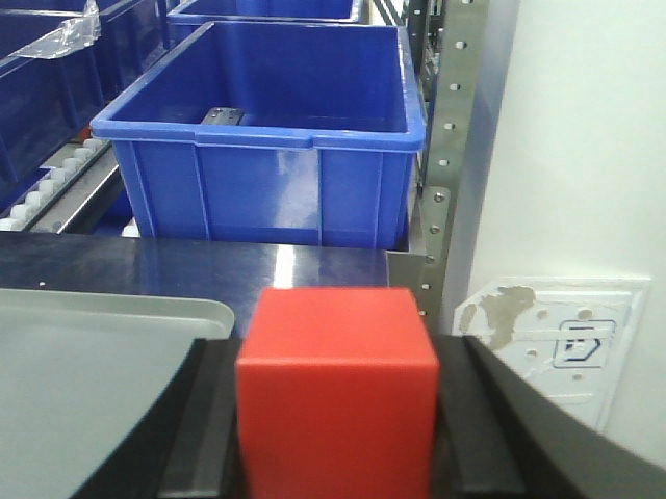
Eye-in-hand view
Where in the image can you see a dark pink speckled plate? Not in view
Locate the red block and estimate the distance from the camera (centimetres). [334, 404], 8.2cm
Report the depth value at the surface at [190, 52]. 78.5cm
